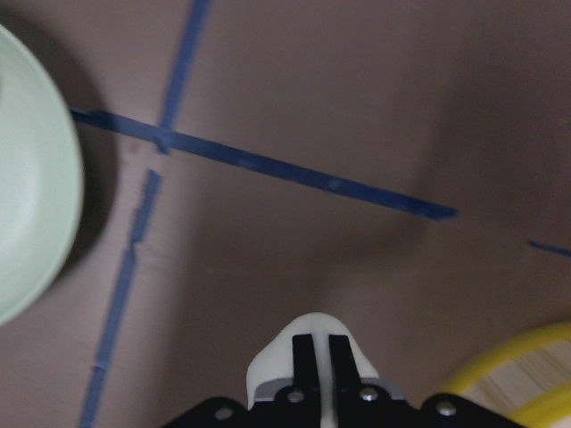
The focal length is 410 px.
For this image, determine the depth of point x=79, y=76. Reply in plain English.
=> The camera is separated from point x=79, y=76 by 23.4 cm.
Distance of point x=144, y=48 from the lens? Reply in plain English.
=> In this image, the depth of point x=144, y=48 is roughly 23.3 cm.
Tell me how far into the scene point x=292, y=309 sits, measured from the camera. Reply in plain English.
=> Point x=292, y=309 lies at roughly 26.7 cm from the camera.
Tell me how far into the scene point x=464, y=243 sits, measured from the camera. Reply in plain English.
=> Point x=464, y=243 appears at a camera distance of 26.4 cm.
